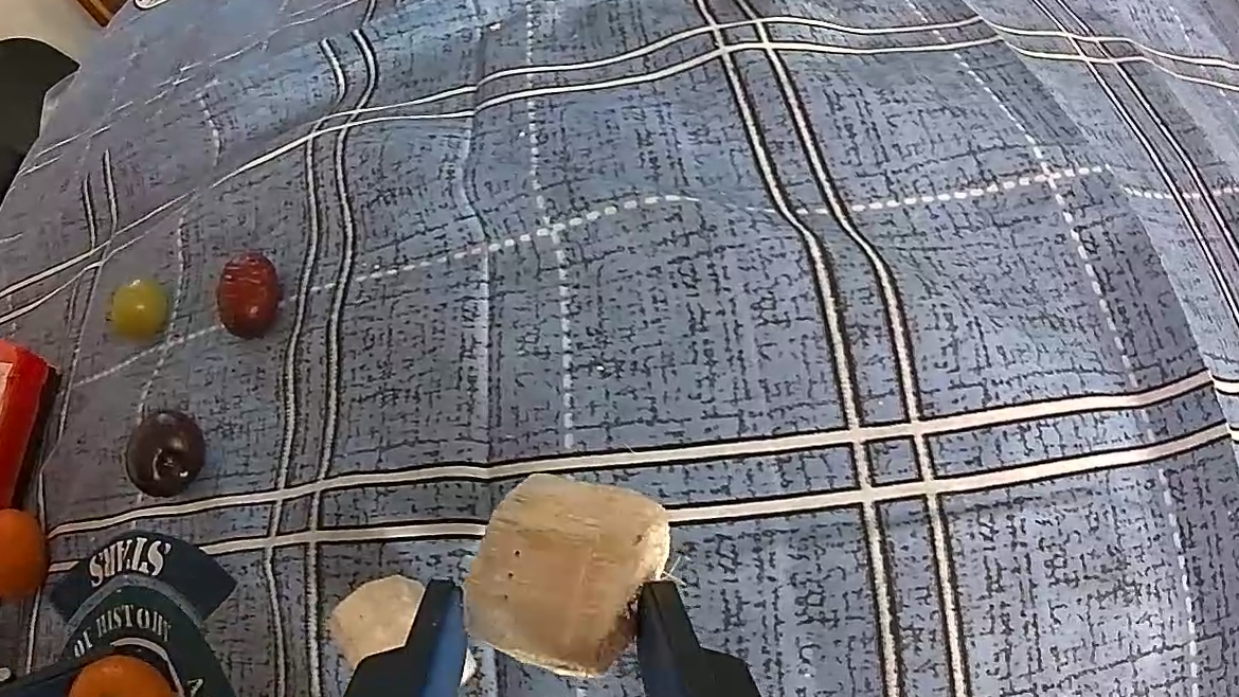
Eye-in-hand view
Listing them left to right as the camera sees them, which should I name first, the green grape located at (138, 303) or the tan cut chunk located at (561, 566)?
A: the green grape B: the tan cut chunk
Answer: A
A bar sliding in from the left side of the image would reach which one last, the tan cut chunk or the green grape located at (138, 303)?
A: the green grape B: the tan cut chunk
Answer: B
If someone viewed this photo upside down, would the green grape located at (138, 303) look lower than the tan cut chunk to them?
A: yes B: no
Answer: A
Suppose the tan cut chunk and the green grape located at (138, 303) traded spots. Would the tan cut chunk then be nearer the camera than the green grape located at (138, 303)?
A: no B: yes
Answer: A
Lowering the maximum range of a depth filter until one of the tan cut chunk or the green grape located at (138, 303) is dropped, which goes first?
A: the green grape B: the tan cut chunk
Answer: A
